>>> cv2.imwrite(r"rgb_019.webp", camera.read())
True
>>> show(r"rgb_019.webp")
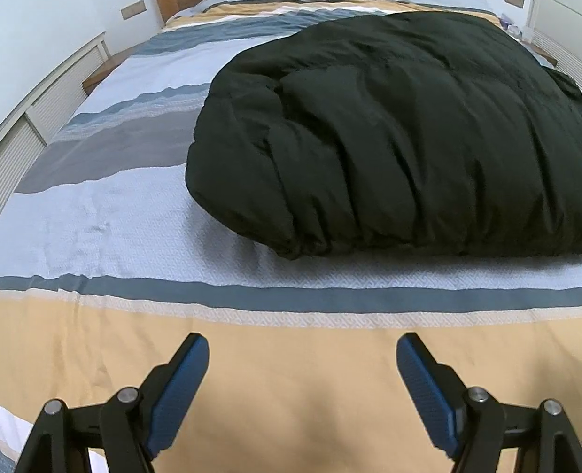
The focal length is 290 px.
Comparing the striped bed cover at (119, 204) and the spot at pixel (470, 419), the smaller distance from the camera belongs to the spot at pixel (470, 419).
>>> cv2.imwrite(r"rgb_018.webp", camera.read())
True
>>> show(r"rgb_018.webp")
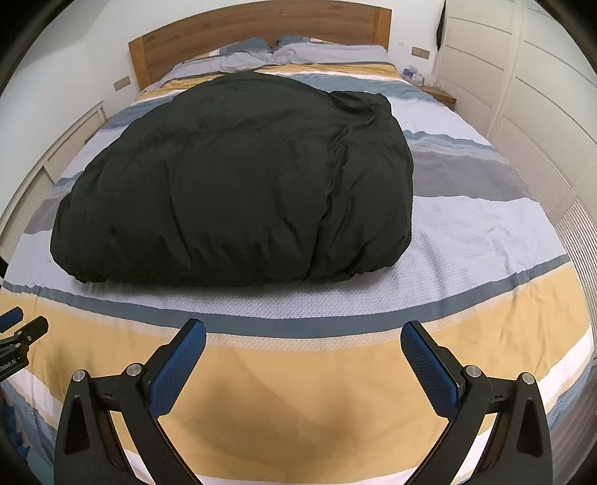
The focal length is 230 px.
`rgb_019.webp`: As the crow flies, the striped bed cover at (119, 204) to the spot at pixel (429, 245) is 37.1 centimetres.
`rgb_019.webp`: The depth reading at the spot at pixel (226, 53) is 61.6 centimetres.
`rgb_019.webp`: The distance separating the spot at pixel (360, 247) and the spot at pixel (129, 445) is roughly 19.1 centimetres.
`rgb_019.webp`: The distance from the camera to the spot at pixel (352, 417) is 18.2 centimetres.
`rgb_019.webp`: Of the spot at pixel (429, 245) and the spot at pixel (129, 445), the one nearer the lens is the spot at pixel (129, 445).
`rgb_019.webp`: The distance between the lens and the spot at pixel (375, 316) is 22.5 centimetres.
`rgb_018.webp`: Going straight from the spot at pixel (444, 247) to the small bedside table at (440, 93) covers 158.4 centimetres.
